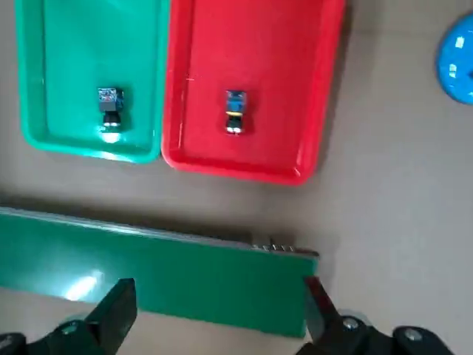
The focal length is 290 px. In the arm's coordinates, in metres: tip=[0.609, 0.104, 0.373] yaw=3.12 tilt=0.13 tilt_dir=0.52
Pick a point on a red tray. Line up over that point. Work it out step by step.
Red tray: at (264, 48)
Spot straight below the gripper: (254, 175)
Offset right in the image ≈ 0.015 m
Offset up in the image ≈ 0.209 m
Image right, in the arm's axes = (cos(yaw), sin(yaw)) = (cos(3.12), sin(3.12)) = (-1.000, 0.022)
Image up, in the arm's axes = (-sin(yaw), cos(yaw)) = (-0.022, -1.000)
Move = offset right * image right + offset up * image up = 0.015 * (-1.000, 0.022) + 0.209 * (-0.022, -1.000) = (-0.020, -0.209) m
New position = tip + move = (0.609, 0.104) + (-0.020, -0.209) = (0.589, -0.105) m
Distance to move = sqrt((-0.020)^2 + (-0.209)^2) = 0.210 m
Lined up before moving (within 0.02 m)? 0.210 >= 0.02, so no
